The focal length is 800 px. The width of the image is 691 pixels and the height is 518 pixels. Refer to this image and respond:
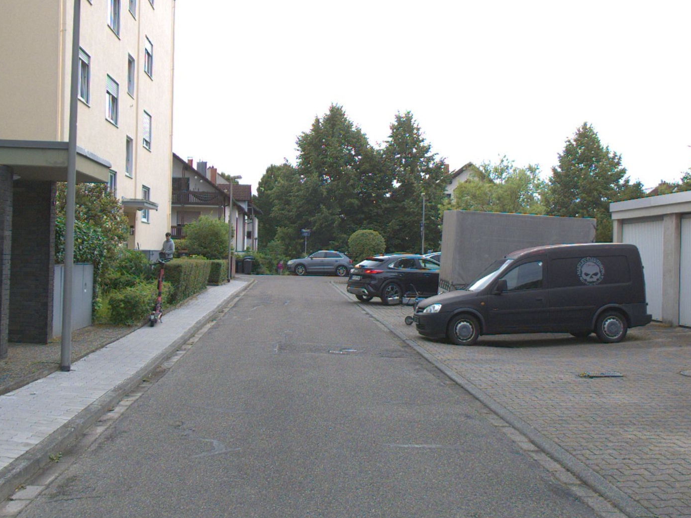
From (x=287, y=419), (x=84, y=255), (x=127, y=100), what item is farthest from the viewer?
(x=127, y=100)

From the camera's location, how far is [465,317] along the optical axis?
14576 millimetres

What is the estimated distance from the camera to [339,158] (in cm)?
5467

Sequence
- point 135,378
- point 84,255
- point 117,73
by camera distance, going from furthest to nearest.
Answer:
1. point 117,73
2. point 84,255
3. point 135,378

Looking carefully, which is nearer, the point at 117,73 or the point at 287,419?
the point at 287,419

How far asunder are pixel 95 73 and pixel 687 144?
1841 cm

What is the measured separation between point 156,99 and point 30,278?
76.3ft

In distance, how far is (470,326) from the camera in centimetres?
1458

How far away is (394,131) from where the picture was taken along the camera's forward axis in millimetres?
57173

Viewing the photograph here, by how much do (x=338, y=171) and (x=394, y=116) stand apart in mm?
6463

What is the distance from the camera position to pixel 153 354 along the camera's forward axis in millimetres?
11271

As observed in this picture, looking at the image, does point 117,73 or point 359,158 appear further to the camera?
point 359,158

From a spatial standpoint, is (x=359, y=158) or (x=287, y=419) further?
(x=359, y=158)

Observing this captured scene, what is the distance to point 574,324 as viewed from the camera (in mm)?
14729

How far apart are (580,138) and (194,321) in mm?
45971

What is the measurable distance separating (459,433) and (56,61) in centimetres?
1593

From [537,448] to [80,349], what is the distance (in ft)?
22.3

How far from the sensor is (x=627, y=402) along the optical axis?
840 cm

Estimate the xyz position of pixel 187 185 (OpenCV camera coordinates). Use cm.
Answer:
(-1346, -596, 6777)

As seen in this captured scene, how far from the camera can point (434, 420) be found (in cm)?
738

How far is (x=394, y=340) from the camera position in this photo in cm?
1440

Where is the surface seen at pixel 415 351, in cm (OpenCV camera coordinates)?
(112, 141, 1298)

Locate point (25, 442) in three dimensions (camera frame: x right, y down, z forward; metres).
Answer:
(-2.42, 1.32, 5.98)
